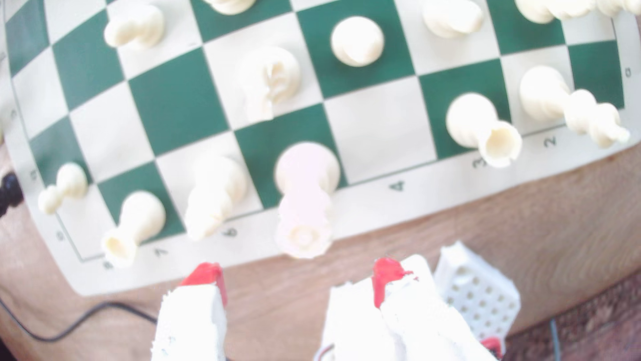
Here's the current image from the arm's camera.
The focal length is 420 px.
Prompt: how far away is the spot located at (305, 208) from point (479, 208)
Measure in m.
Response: 0.091

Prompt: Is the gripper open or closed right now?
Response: The gripper is open, with a gap between its red-tipped fingers.

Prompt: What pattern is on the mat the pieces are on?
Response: It has a checkered pattern of green and white squares.

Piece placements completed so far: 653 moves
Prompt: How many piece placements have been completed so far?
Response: 653 moves have been completed so far.

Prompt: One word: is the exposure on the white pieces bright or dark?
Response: Bright

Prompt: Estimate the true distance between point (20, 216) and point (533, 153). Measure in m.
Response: 0.278

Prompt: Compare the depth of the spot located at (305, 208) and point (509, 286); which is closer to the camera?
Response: spot located at (305, 208)

